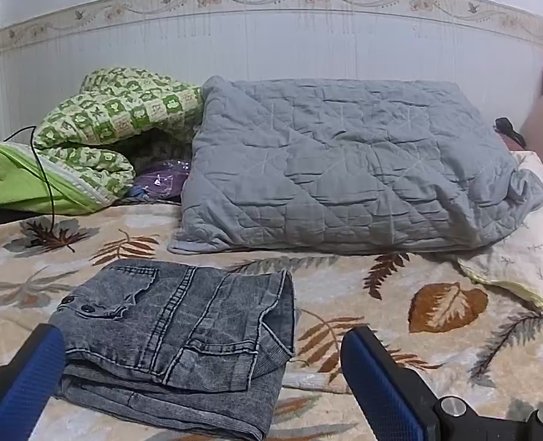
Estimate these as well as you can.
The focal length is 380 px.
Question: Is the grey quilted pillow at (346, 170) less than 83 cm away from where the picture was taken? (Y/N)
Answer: Y.

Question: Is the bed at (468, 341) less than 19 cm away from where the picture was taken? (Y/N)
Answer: N.

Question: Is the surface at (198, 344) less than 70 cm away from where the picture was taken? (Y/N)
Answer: Y.

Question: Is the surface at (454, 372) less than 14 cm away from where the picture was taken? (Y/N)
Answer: N.

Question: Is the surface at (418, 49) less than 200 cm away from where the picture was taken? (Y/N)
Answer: Y.

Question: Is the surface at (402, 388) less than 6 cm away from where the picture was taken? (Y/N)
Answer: N.

